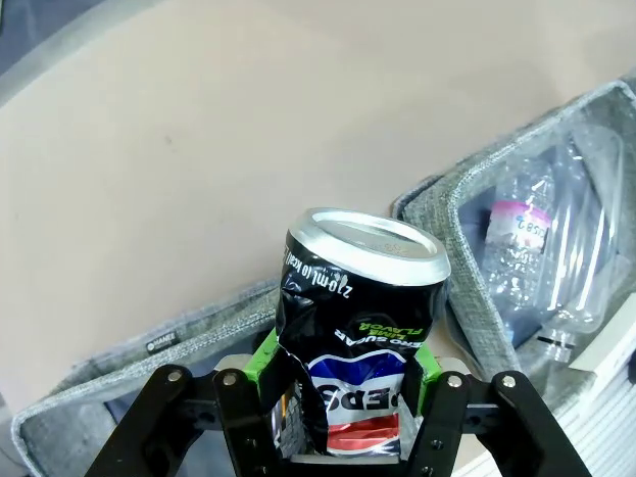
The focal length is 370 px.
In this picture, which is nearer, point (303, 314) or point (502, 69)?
point (303, 314)

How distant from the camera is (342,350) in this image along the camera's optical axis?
110mm

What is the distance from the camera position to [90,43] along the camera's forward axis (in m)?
0.29

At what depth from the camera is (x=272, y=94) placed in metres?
0.31

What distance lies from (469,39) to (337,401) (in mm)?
373

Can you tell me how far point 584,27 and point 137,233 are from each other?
600 mm

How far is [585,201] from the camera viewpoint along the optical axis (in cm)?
34.4

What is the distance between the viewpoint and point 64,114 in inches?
11.27

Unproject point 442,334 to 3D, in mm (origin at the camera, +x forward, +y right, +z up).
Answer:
(313, 112, -86)

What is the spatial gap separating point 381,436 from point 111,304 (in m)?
0.28

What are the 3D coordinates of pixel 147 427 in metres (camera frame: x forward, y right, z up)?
(0.084, -0.046, -0.051)

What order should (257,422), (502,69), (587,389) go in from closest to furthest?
(257,422)
(587,389)
(502,69)

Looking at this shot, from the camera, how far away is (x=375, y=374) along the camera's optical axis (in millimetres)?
113

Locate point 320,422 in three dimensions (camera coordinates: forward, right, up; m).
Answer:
(0.118, 0.001, -0.064)

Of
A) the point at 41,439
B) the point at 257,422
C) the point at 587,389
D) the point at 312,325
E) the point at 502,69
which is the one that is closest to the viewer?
the point at 257,422

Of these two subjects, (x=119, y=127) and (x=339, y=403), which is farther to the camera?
(x=119, y=127)

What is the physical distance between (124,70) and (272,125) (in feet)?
0.51

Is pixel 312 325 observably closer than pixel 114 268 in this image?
Yes

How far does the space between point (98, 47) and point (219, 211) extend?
21.6 cm

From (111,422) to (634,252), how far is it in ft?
1.97

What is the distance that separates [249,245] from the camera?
12.21 inches

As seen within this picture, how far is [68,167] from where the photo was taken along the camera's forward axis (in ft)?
0.95

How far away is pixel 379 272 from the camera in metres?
0.10
